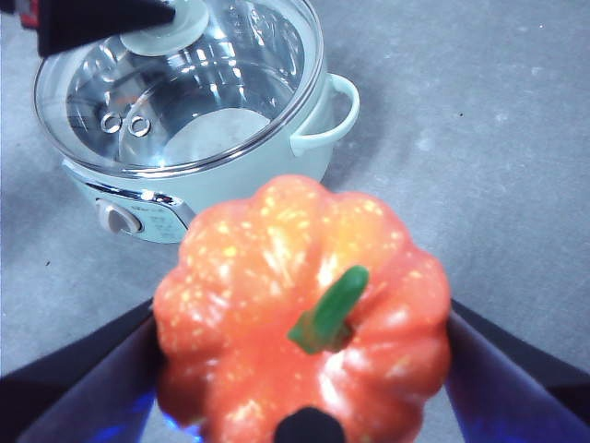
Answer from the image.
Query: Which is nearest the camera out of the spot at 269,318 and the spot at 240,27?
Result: The spot at 269,318.
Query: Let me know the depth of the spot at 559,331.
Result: Around 344mm.
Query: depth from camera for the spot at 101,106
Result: Around 407mm.
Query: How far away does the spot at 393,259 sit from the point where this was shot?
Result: Around 100mm.
